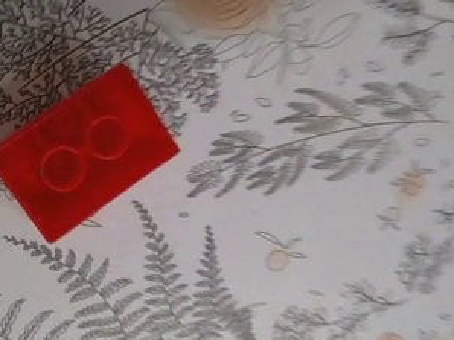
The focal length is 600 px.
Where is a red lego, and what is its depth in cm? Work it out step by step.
Position in the image: (96, 144)
Edge pixels: (17, 199), (153, 105)
Size in the image = sqrt((153 - 17)^2 + (199 - 105)^2) = 165 px
True size ≈ 4.8 cm
Depth = focal length * true size / size in the image = 600 * 4.8 / 165 = 17.5 cm
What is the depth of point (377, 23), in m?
0.22
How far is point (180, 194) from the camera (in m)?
0.21
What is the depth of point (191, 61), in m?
0.20
